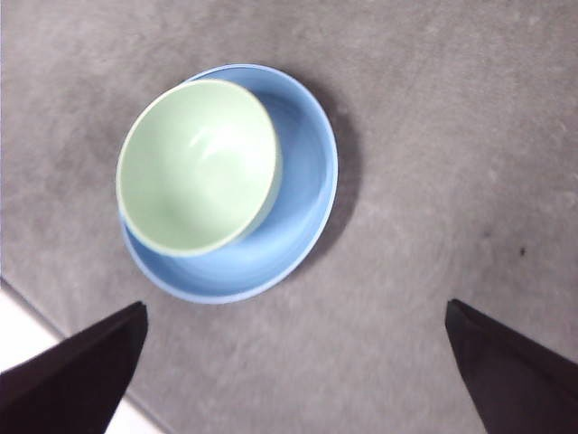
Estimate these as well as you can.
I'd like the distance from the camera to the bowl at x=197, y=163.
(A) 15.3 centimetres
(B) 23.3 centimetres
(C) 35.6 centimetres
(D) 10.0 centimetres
C
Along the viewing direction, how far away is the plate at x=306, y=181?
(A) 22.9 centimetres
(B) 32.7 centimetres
B
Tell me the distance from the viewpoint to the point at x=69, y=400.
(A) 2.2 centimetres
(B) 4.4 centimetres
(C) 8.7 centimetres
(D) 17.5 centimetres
C
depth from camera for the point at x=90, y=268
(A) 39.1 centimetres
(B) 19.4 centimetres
A
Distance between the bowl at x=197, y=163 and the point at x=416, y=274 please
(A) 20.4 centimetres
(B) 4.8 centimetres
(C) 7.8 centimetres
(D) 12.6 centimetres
A
